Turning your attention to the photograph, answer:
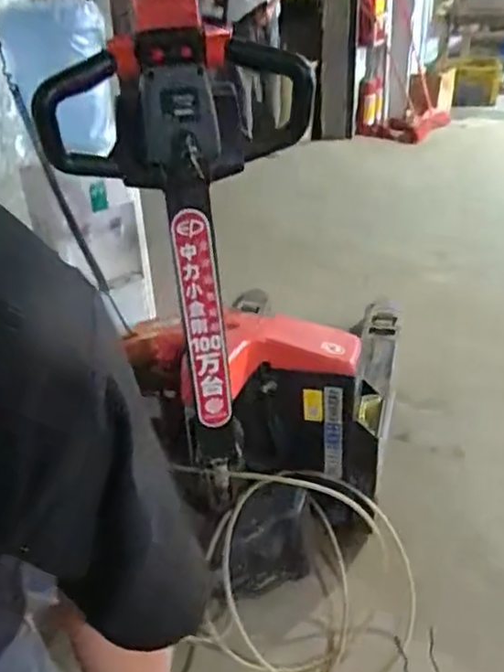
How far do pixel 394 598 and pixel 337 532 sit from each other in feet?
0.636

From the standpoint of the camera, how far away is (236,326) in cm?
144.4

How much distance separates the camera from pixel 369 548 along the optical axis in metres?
1.502

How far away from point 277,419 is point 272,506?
19.8 centimetres

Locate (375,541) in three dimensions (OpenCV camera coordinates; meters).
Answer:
(0.277, 0.461, 1.491)

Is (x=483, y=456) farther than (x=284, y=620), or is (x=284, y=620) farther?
(x=483, y=456)

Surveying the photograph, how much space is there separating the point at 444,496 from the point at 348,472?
0.746 m

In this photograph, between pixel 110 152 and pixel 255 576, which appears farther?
pixel 255 576

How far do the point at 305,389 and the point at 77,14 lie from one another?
103.3 centimetres

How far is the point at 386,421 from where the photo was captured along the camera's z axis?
2.029 m

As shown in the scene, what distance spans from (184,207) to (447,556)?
1.516 m

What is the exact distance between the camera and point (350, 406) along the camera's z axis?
1.450 m

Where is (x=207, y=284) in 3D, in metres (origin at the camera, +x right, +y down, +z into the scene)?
(-0.072, -0.081, 1.093)

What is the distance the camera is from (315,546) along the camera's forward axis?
152.7 centimetres

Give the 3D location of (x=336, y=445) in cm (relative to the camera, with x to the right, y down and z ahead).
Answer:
(18.6, 24.3, 148.5)

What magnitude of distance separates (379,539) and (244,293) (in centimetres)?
142.8

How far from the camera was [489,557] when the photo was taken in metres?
1.998

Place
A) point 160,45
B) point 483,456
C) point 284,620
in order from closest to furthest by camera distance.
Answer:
point 160,45 → point 284,620 → point 483,456

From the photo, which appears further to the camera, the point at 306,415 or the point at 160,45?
the point at 306,415

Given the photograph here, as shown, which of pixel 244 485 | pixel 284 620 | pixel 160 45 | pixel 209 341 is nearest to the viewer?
pixel 160 45

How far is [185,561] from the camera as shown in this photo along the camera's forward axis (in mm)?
406

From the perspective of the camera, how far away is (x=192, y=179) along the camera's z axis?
99.1cm

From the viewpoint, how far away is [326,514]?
1.504 m
